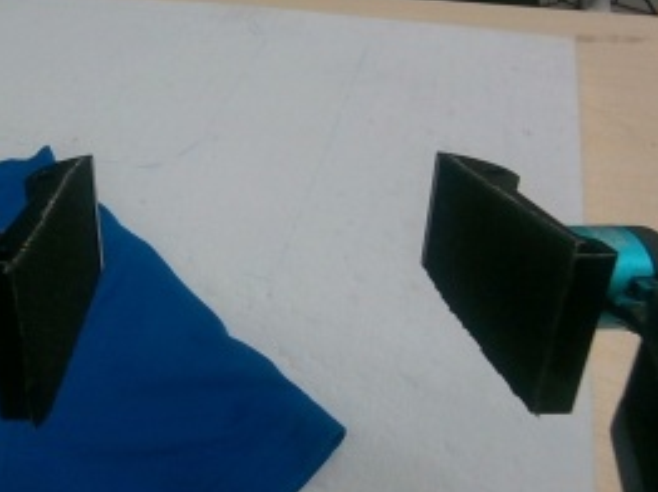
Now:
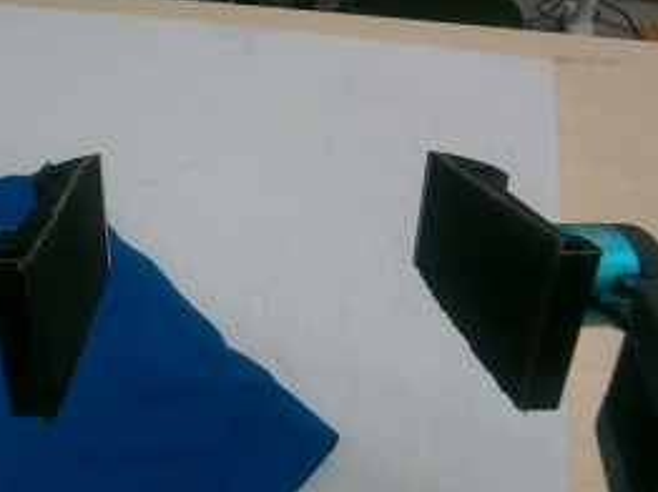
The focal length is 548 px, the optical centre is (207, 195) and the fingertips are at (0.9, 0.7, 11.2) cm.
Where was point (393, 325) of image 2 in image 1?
[404, 313]
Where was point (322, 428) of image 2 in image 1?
[329, 422]
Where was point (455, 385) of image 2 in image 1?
[471, 377]
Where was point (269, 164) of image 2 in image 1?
[275, 146]
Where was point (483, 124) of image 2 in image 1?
[500, 104]
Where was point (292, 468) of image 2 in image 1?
[296, 464]
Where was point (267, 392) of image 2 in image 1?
[271, 385]
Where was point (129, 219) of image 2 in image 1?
[128, 204]
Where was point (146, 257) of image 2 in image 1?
[145, 242]
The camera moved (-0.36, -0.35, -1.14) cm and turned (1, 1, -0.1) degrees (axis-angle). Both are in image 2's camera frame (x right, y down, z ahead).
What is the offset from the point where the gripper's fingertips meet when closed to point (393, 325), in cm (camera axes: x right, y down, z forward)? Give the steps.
In image 1: (404, 313)
Lens distortion: small
Without the rotation = (404, 313) rotated by (-1, -1, 0.1) degrees = (394, 323)
Disparity in y = 323 - 325 = -2 px, too small to triangulate
Depth ≈ 23.3 cm
Right of the camera = (x - centre x) · depth / focal length = (393 - 207) · 23.3 / 548 = 7.9 cm
Down from the camera = (y - centre y) · depth / focal length = (325 - 195) · 23.3 / 548 = 5.5 cm
From the fingertips = (right, down, depth) - fingertips = (7.9, 5.5, 23.3) - (0.9, 0.7, 11.2) = (7.0, 4.8, 12.1) cm
Between the fingers? no
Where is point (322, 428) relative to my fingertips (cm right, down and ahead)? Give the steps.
In image 1: (329, 422)
Lens distortion: small
Without the rotation = (329, 422) rotated by (-1, -1, 0.1) degrees = (319, 433)
Disparity in y = 433 - 428 = 5 px, too small to triangulate
Depth ≈ 19.6 cm
Right of the camera = (x - centre x) · depth / focal length = (322 - 207) · 19.6 / 548 = 4.1 cm
Down from the camera = (y - centre y) · depth / focal length = (428 - 195) · 19.6 / 548 = 8.3 cm
From the fingertips = (right, down, depth) - fingertips = (4.1, 8.3, 19.6) - (0.9, 0.7, 11.2) = (3.2, 7.6, 8.4) cm
Between the fingers? no
